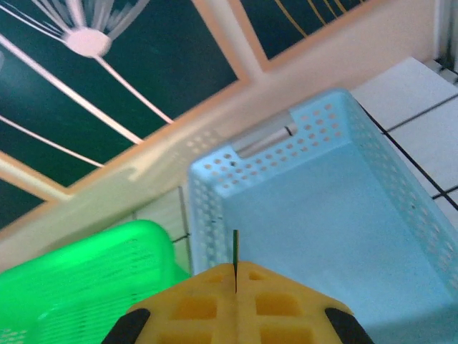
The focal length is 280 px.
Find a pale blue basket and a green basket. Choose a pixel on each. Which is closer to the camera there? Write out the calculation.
Pale blue basket: at (326, 207), depth ≈ 32.8 cm
Green basket: at (66, 297), depth ≈ 44.5 cm
Compare the depths: 32.8 < 44.5
Closer to the camera: pale blue basket
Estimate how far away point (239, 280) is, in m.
0.077
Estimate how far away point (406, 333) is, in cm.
23.6
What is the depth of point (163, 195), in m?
0.485
